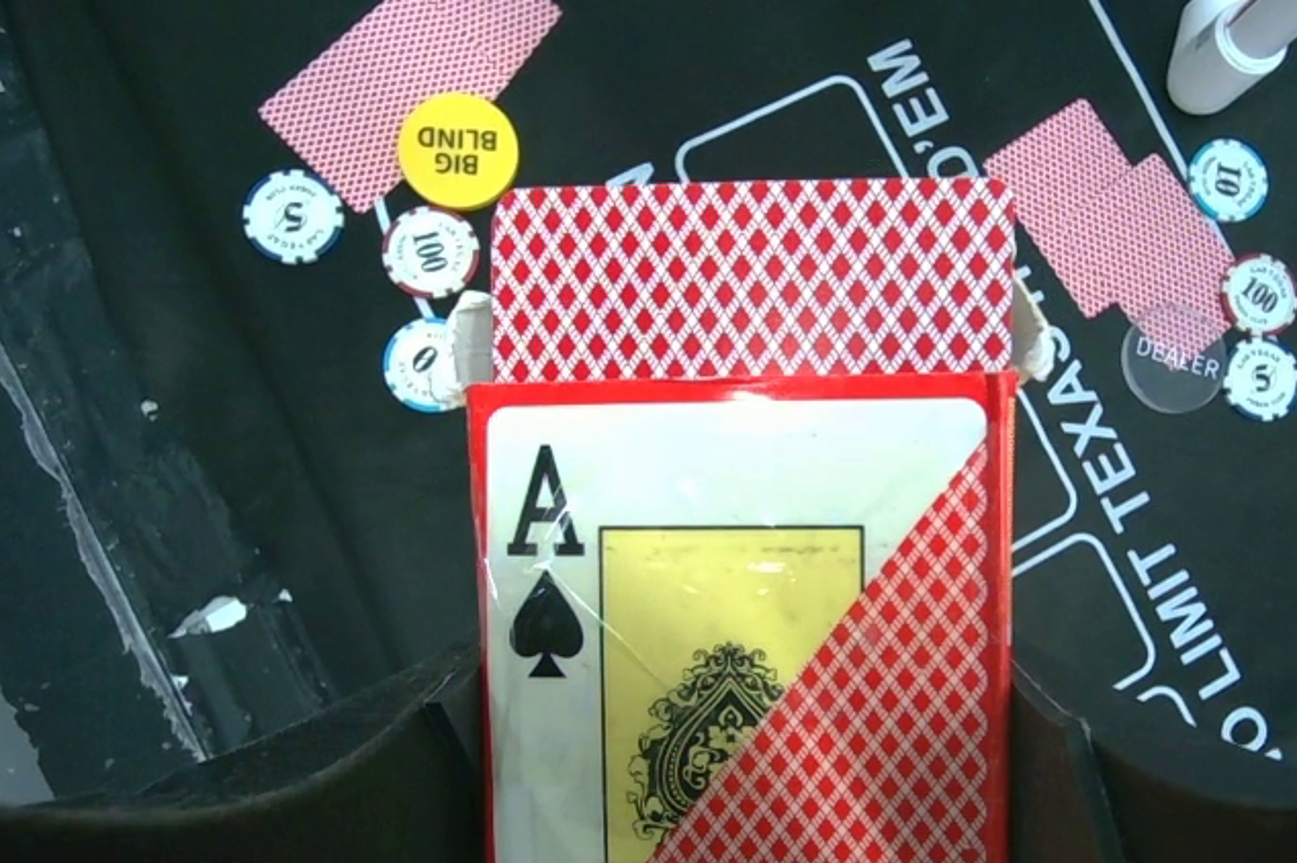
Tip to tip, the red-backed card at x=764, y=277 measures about 0.063 m.
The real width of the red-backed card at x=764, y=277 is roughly 0.023 m.
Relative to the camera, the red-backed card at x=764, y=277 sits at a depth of 0.106 m.
